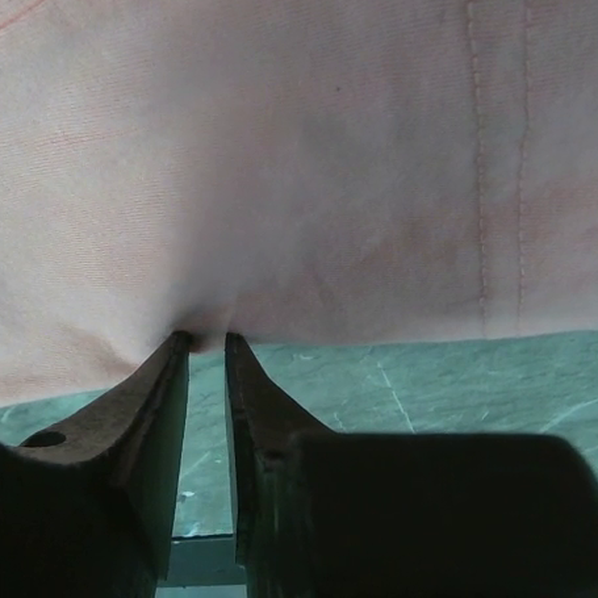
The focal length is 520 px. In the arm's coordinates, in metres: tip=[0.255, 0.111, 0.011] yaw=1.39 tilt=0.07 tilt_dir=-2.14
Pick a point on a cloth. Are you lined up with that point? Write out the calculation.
Cloth: pixel (62, 164)
Spot straight below the gripper: (205, 341)
Offset right in the picture ≈ -0.027 m
Offset up in the picture ≈ 0.061 m
Picture right, in the arm's axes = (cos(yaw), sin(yaw)) = (cos(1.39), sin(1.39)) = (0.180, 0.984)
Picture up, in the arm's axes = (-sin(yaw), cos(yaw)) = (-0.984, 0.180)
Move = offset right × picture right + offset up × picture up = -0.027 × (0.180, 0.984) + 0.061 × (-0.984, 0.180) = (-0.065, -0.016) m
Target = tip + move = (0.255, 0.111) + (-0.065, -0.016) = (0.190, 0.095) m
Length of the move = √((-0.065)² + (-0.016)²) = 0.067 m
Lined up (within 0.02 m)? 0.067 ≥ 0.02, so no
